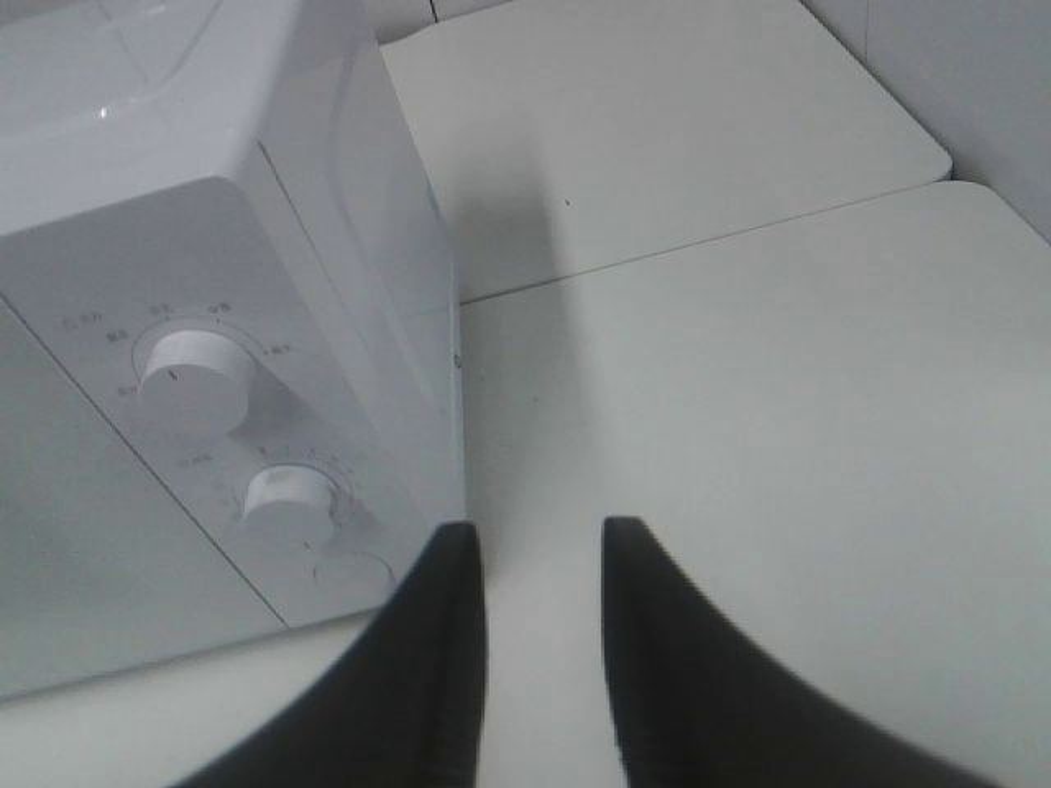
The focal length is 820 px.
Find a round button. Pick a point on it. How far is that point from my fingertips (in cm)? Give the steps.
Where the fingertips would meet: pixel (560, 642), depth ≈ 11.6 cm
Round button: pixel (199, 376), depth ≈ 28.2 cm
Ahead = object depth - fingertip depth = 28.2 - 11.6 = 16.6 cm
Right of the fingertips ≈ -11.6 cm
Down from the fingertips ≈ -3.5 cm
Total distance = √(ahead² + right² + down²) = √(16.6² + (-11.6)² + (-3.5)²) = 20.6 cm
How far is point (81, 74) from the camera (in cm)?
35.0
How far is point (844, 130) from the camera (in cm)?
63.9
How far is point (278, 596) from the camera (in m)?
0.395
